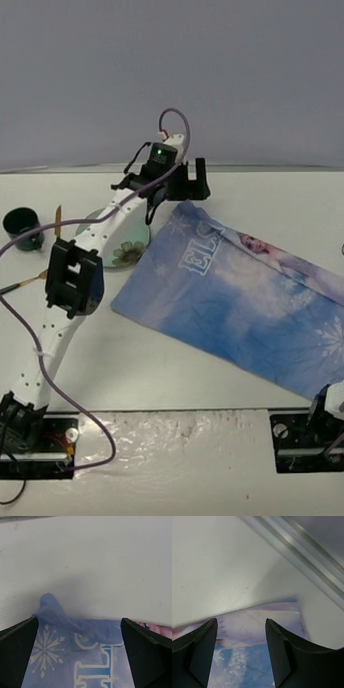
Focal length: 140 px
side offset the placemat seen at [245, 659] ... Right 1.0 cm
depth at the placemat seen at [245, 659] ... 29.4 cm
